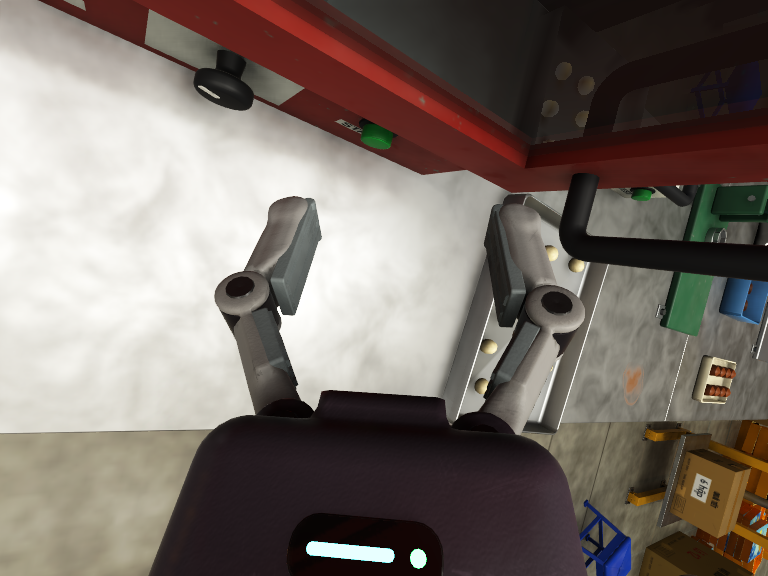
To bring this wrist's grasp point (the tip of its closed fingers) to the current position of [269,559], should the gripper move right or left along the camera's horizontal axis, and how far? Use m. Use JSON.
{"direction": "left", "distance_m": 0.019}

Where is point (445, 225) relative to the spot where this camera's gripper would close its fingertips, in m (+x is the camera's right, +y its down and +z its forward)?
(0.058, -0.048, 0.286)

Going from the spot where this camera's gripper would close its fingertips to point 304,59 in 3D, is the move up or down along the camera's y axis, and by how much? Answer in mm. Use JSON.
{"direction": "up", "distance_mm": 80}

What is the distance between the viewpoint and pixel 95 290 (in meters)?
0.255

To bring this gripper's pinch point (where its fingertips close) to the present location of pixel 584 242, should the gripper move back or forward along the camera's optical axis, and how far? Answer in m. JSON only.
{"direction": "forward", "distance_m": 0.089}

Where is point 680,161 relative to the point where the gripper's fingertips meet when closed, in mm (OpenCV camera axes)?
(125, -40, 56)

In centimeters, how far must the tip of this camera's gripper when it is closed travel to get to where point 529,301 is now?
4.4

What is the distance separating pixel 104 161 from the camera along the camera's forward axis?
9.72 inches

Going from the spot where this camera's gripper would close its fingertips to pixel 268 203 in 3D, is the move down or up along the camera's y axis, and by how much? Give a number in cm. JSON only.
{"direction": "up", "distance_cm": 4.9}

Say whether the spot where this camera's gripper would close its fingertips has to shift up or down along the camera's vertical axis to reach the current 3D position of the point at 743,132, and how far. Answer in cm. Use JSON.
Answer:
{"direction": "up", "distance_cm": 4.3}

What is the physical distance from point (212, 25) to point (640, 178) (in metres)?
0.211

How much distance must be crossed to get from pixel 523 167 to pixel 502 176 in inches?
0.99

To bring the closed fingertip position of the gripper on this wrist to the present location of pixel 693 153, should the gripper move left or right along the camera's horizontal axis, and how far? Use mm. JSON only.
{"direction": "right", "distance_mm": 123}

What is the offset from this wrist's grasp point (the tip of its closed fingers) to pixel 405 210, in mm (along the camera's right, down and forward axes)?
(15, -57, 256)

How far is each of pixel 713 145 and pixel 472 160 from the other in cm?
11.5

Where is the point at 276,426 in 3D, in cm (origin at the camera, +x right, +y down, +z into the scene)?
(-1.6, 2.1, 6.1)

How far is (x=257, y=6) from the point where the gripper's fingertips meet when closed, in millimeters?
101

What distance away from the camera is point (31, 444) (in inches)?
35.85

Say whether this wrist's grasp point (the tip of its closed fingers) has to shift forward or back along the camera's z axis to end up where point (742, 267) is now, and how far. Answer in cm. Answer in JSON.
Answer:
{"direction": "forward", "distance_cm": 3.6}

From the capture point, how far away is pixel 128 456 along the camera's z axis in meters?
1.024
